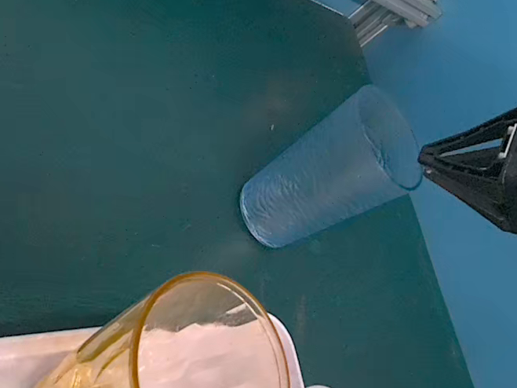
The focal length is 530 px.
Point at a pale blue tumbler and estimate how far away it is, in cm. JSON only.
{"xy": [348, 168], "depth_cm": 38.0}
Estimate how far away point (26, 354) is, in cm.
29.9
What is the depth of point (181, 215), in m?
0.41
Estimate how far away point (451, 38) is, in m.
0.67
